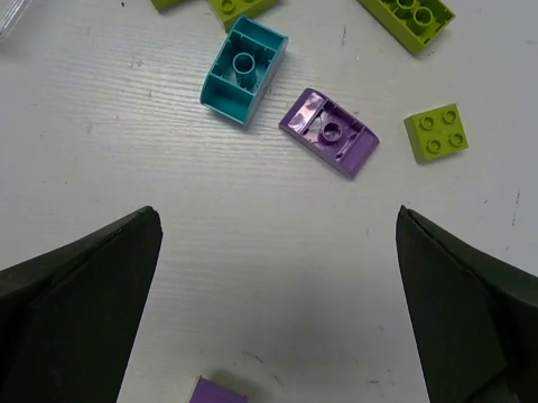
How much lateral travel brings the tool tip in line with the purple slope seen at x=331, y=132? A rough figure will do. I'd say 1 in to the right.
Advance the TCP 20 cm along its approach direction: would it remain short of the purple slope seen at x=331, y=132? no
